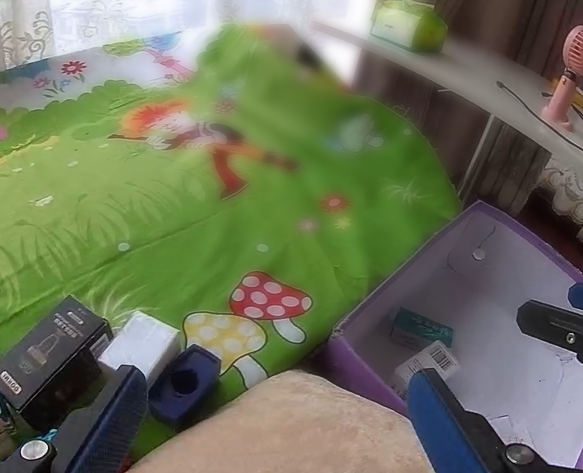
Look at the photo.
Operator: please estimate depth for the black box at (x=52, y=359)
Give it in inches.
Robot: 7.7
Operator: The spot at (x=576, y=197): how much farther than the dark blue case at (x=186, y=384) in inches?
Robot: 46.7
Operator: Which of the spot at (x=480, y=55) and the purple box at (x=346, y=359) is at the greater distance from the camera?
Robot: spot at (x=480, y=55)
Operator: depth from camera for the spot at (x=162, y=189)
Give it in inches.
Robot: 15.4
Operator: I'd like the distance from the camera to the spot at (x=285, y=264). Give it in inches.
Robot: 13.3
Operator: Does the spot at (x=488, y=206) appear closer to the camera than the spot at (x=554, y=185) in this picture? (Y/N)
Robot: Y.
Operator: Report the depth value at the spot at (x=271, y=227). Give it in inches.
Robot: 14.6
